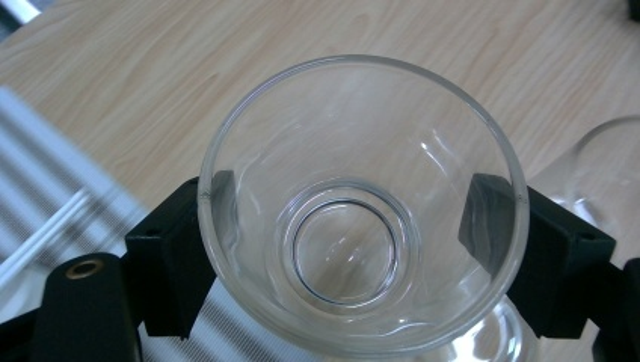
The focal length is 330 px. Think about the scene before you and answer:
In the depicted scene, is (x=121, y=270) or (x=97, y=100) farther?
(x=97, y=100)

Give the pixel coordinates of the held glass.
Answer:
(363, 151)

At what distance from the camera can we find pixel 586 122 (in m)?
0.224

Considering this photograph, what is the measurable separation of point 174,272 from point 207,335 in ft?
0.504

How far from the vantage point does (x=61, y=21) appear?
0.962 ft

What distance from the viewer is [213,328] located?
199 mm

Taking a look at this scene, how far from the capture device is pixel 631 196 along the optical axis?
204mm

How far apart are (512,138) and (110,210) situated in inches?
11.20

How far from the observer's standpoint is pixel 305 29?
0.272 metres

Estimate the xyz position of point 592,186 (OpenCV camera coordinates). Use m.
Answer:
(0.175, 0.003, 0.208)

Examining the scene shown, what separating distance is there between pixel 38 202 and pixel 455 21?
344 mm

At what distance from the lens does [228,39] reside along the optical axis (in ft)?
0.900

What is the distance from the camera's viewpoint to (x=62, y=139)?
25.1 centimetres

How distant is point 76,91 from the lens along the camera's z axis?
26.7cm

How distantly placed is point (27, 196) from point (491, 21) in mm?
376

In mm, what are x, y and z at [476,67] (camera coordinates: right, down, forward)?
(118, -87, 247)

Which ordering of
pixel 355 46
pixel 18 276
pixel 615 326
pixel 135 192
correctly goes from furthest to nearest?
pixel 355 46, pixel 135 192, pixel 18 276, pixel 615 326

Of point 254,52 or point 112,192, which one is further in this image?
point 254,52
